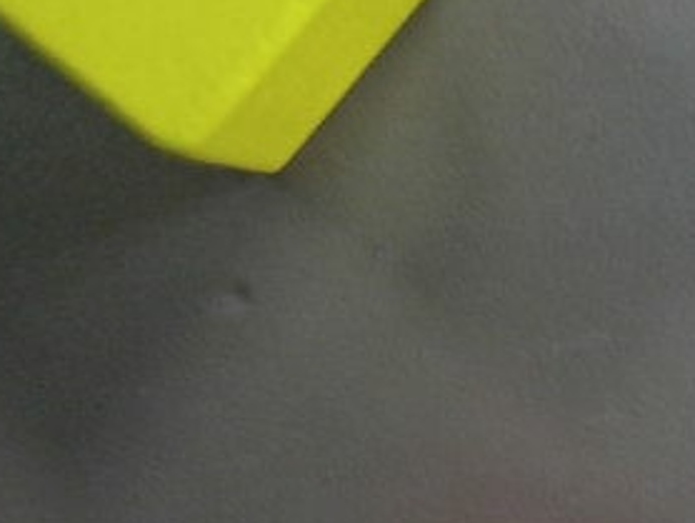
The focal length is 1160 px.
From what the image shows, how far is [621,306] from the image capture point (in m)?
0.166

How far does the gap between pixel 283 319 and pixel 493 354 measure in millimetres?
31

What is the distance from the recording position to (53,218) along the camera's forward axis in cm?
17.5

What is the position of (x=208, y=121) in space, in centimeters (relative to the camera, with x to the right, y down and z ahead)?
(-1.4, -1.4, 12.1)

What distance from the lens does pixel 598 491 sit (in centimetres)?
16.7

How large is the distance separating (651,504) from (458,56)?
0.071 m

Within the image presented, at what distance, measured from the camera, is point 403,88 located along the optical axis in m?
0.168

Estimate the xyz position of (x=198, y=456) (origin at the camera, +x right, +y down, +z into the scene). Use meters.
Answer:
(-0.021, 0.028, 0.173)

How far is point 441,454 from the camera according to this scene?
16.9cm

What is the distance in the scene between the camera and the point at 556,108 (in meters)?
0.166

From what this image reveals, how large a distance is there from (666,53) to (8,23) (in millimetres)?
90

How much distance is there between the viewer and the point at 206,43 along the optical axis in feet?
0.396

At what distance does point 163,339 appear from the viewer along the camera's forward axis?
17.3 cm

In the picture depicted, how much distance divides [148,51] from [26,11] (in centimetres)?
1.3

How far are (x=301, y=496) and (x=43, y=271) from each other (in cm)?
4.9

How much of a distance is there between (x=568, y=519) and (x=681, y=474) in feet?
0.058

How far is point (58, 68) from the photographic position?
0.404ft

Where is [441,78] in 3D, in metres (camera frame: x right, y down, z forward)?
(0.013, -0.026, 0.168)
